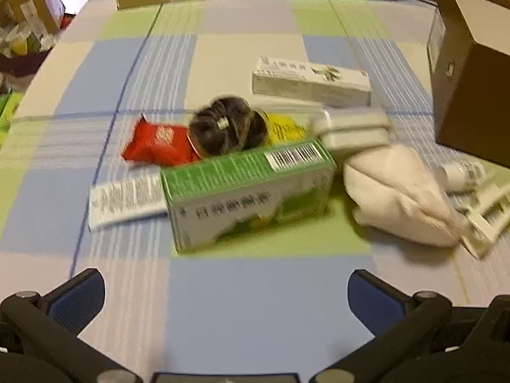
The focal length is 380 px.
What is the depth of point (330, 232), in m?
0.277
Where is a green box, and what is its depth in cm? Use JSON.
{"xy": [215, 198], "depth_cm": 23.6}
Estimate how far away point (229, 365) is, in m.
0.210
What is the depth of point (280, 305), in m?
0.237
